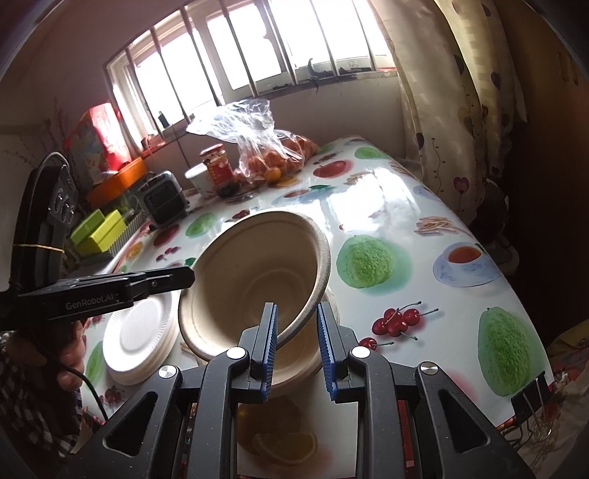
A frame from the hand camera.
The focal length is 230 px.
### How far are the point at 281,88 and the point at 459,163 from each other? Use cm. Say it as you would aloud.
sixty-one centimetres

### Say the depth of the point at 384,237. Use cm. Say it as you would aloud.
twenty-nine centimetres

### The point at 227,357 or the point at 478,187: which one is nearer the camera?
the point at 227,357

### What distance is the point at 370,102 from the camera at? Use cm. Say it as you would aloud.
sixty-two centimetres

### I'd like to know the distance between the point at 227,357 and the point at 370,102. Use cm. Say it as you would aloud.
eighty-two centimetres

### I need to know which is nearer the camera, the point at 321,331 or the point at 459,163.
the point at 321,331

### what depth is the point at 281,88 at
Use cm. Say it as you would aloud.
sixty-four centimetres

